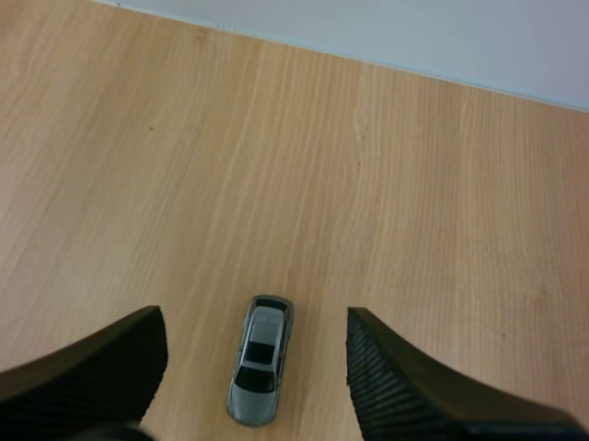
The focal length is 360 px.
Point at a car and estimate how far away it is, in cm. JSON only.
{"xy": [256, 378], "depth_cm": 18.3}
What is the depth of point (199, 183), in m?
0.239
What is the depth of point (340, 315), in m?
0.217
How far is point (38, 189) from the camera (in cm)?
22.8
